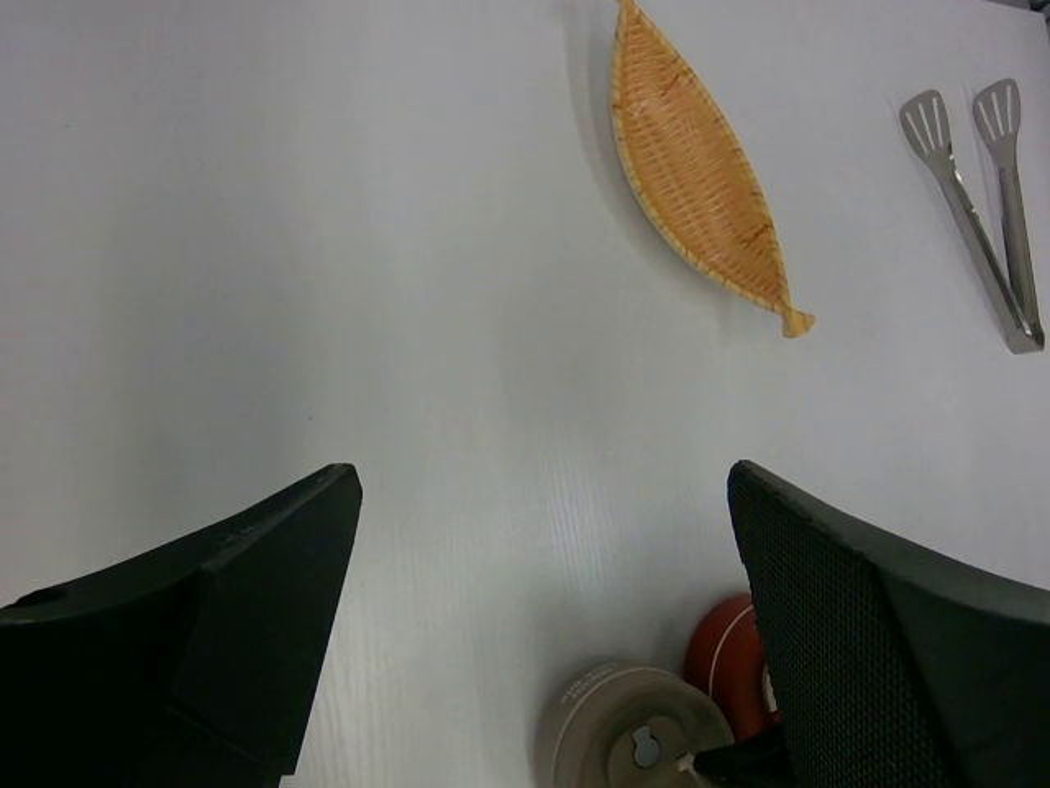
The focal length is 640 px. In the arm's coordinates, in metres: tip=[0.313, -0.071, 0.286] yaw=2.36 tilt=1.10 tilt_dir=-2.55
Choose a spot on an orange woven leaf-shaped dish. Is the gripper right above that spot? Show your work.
Orange woven leaf-shaped dish: at (691, 176)
Going straight down, the gripper lands at: (386, 506)
Offset right in the picture ≈ 0.224 m
Offset up in the picture ≈ 0.257 m
Picture right, in the arm's axes = (cos(yaw), sin(yaw)) = (cos(2.36), sin(2.36)) = (-0.710, 0.704)
Picture up, in the arm's axes = (-sin(yaw), cos(yaw)) = (-0.704, -0.710)
Move = offset right * picture right + offset up * picture up = 0.224 * (-0.710, 0.704) + 0.257 * (-0.704, -0.710) = (-0.340, -0.025) m
Target = tip + move = (0.313, -0.071) + (-0.340, -0.025) = (-0.027, -0.096) m
Length of the move = sqrt((-0.340)^2 + (-0.025)^2) = 0.341 m
Lined up (within 0.02 m)? 0.341 >= 0.02, so no
